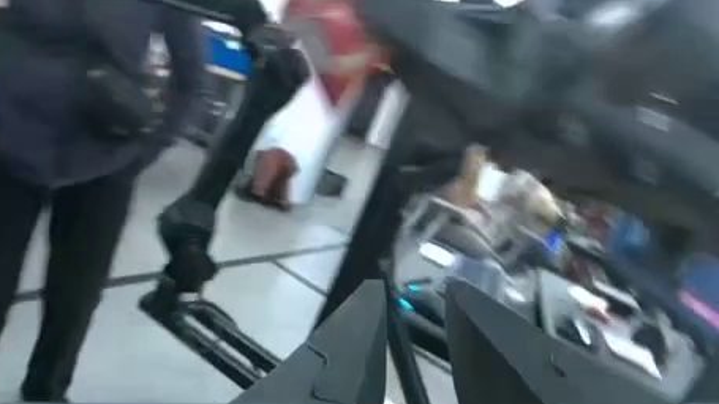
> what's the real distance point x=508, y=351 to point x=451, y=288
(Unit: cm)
I get 3.1 cm.
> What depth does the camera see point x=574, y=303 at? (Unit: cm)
115.5 cm.
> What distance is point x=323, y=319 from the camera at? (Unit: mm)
Its depth is about 593 mm.
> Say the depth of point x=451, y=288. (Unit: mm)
Depth: 103 mm.
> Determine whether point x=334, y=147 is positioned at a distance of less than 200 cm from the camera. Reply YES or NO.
NO
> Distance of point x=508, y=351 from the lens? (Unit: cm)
About 7.2 cm from the camera.
